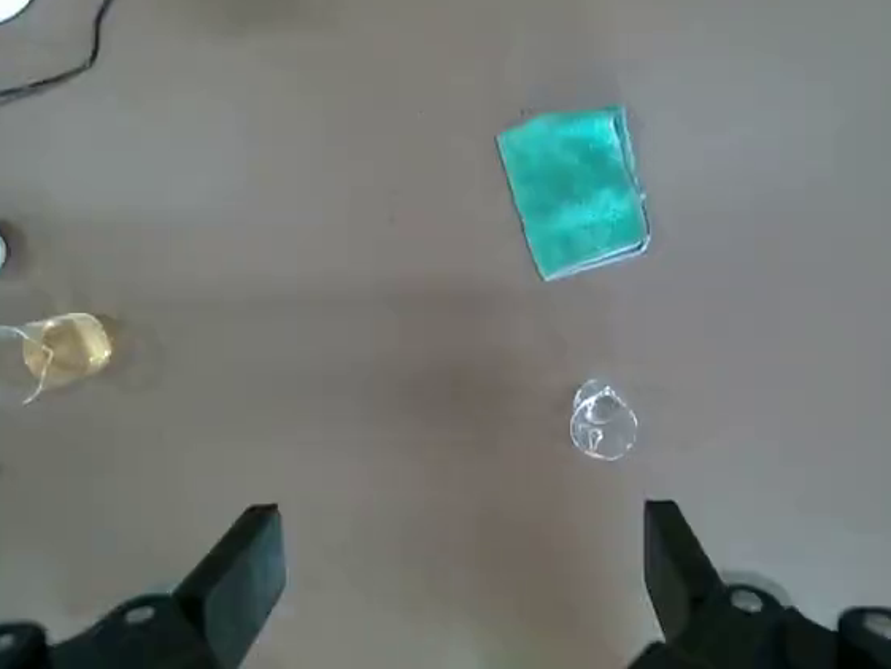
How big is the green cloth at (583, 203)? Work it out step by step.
Physical size ≈ 14.8 cm
Edges: (555, 112), (602, 264)
Apparent size = √((602 − 555)² + (264 − 112)²) = 159 px
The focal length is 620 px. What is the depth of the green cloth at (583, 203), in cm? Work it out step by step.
Distance from the camera = focal length × physical size / apparent size = 620 × 14.8 / 159 = 57.7 cm
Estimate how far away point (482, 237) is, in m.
0.605
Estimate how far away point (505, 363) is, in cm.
62.1
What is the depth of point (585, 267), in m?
0.595
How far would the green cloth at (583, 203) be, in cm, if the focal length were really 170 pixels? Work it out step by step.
Distance from the camera = focal length × physical size / apparent size = 170 × 14.8 / 159 = 15.8 cm
